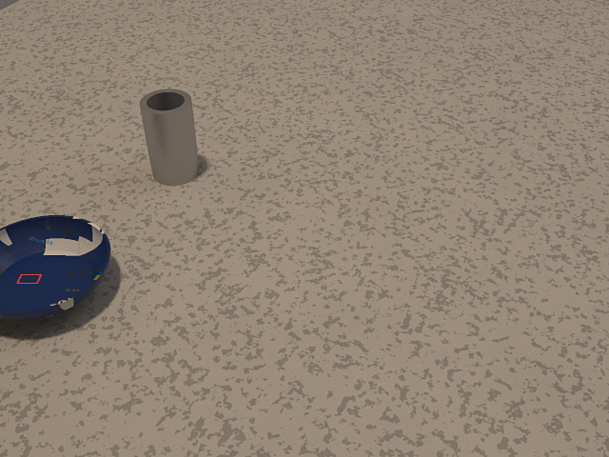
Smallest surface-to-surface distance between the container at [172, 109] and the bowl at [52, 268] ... 7.5cm
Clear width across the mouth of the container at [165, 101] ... 2.5cm
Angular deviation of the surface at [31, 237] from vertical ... 40 deg
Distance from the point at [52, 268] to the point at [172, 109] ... 12.7cm
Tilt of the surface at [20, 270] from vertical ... 90 deg
